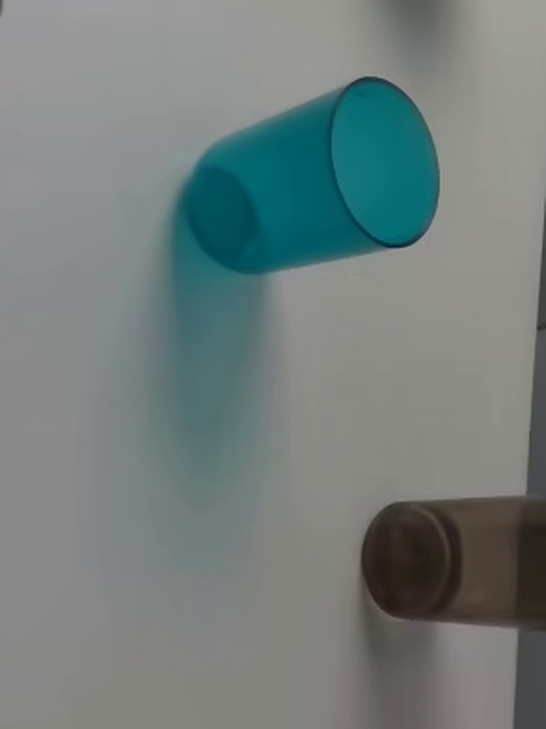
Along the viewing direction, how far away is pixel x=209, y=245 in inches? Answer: 20.7
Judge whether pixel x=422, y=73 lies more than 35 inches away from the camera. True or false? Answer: False.
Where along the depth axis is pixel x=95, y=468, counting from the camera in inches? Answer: 18.8
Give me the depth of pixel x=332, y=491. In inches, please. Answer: 22.5
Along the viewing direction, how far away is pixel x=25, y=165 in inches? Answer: 18.4
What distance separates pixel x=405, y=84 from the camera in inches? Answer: 25.0
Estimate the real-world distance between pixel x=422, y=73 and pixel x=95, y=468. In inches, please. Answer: 12.1
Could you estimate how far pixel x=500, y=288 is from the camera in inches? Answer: 26.6
